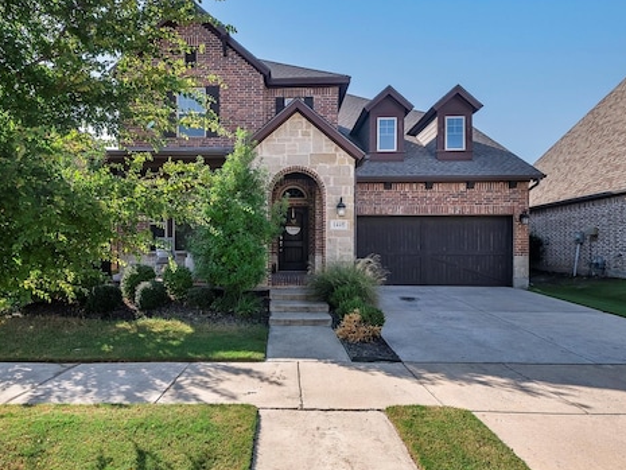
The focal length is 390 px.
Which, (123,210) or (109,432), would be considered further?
(109,432)

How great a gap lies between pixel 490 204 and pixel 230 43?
10153 mm

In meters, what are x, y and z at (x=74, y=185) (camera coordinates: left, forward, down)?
(1.60, 2.46, -0.33)

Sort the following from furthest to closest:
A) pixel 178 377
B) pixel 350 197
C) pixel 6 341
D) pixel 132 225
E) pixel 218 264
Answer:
pixel 350 197 > pixel 218 264 > pixel 6 341 > pixel 178 377 > pixel 132 225

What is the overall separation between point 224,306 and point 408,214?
25.5 ft

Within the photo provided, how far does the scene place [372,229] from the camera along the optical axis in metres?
13.7

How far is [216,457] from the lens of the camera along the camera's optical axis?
2.95 metres

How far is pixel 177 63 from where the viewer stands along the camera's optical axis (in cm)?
344

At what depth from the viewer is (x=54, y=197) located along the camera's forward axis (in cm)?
208

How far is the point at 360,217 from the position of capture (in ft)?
44.8

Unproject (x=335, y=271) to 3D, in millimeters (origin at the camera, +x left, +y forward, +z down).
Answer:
(-476, 8673, 826)

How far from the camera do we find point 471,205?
13.6 meters

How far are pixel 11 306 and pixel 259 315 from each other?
5116 mm

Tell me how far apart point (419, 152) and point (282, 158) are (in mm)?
6991

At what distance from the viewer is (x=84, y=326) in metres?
6.78

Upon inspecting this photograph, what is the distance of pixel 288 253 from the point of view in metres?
12.1

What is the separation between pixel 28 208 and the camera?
1977mm

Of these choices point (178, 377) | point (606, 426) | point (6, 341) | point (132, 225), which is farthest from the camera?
point (6, 341)

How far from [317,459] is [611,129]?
21332mm

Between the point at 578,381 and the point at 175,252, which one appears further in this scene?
the point at 175,252

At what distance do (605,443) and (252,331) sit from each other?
4985 millimetres

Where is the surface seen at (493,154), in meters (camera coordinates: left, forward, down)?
(-6.42, 14.87, -2.87)
